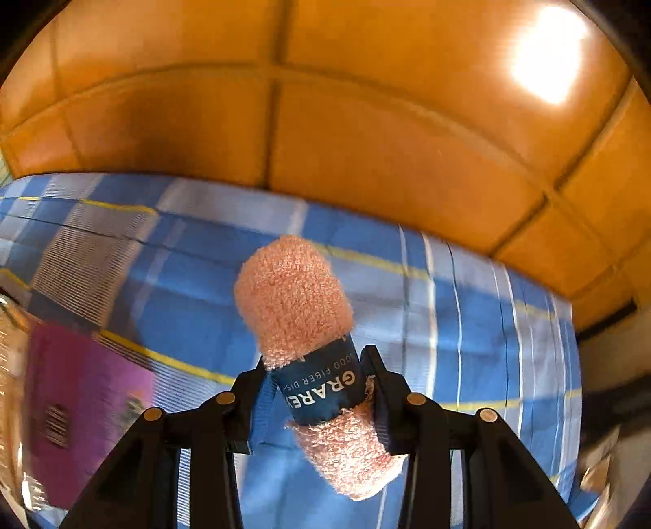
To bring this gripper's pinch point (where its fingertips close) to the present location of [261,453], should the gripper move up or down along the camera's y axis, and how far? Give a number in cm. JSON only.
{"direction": "down", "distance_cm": 11.0}

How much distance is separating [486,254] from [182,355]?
46.6 cm

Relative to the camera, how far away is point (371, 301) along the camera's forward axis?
0.880ft

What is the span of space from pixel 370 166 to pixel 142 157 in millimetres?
338

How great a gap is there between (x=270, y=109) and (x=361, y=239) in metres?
0.192

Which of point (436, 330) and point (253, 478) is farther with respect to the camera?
point (436, 330)

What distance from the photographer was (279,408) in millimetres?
200

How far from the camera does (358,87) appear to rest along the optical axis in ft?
0.629

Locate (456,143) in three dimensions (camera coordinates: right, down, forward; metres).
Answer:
(0.156, -0.161, 0.223)

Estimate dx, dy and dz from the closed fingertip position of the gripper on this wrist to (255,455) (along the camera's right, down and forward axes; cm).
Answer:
(-5.7, 11.1, 4.5)

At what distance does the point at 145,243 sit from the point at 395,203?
32.4 centimetres

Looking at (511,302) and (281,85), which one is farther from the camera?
(511,302)

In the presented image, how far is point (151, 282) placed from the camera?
0.220 metres

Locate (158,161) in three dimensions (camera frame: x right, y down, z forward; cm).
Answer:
(-24.3, -18.5, 28.6)

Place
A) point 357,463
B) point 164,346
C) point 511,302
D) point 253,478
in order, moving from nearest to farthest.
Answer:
point 357,463 → point 253,478 → point 164,346 → point 511,302

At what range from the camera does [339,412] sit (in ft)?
0.289

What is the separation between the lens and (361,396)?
0.093 m

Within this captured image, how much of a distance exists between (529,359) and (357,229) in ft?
1.132

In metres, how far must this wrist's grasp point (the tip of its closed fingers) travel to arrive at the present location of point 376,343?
0.133

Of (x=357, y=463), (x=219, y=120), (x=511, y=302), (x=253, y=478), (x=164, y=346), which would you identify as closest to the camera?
(x=357, y=463)

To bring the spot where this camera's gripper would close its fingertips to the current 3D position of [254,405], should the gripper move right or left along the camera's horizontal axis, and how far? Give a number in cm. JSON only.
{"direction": "left", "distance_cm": 2.3}

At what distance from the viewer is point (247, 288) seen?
102mm

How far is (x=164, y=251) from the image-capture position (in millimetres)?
239

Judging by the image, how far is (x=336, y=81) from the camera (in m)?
0.189

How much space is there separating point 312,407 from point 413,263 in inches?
10.31

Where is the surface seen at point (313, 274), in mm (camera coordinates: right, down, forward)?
(-3, -4, 100)
